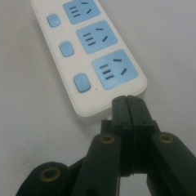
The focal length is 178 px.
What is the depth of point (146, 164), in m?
0.077
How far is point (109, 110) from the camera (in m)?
0.159
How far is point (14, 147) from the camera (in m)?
0.172
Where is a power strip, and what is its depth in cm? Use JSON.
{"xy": [93, 52], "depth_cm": 17.3}
